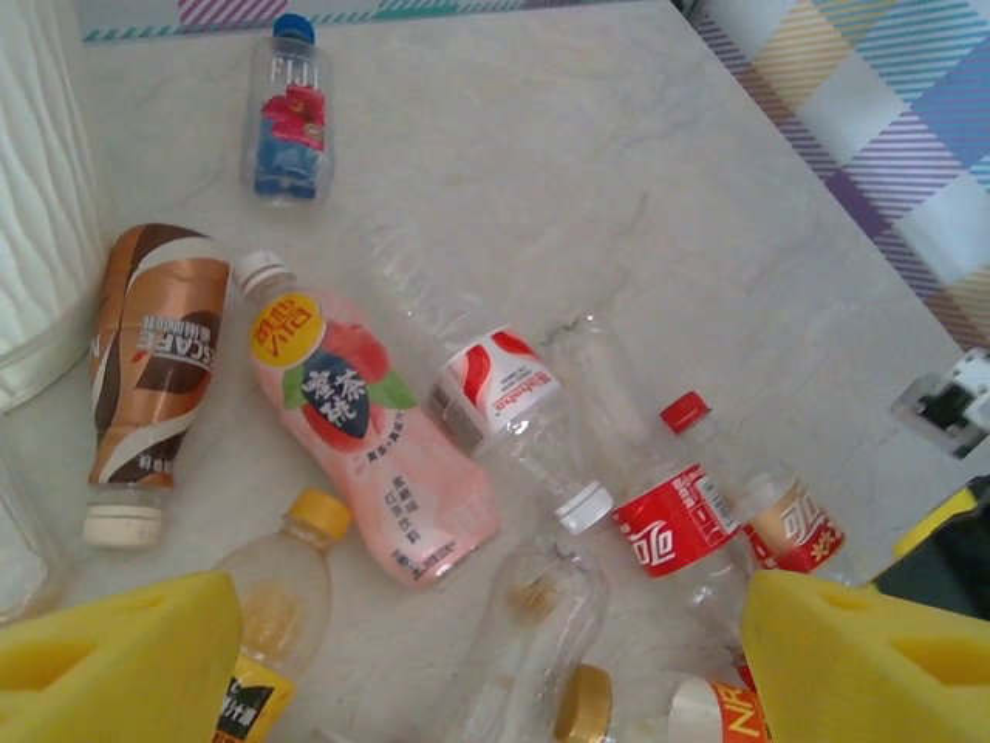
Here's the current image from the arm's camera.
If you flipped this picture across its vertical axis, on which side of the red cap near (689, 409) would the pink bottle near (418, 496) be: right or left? right
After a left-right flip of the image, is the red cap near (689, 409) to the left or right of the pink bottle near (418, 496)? left
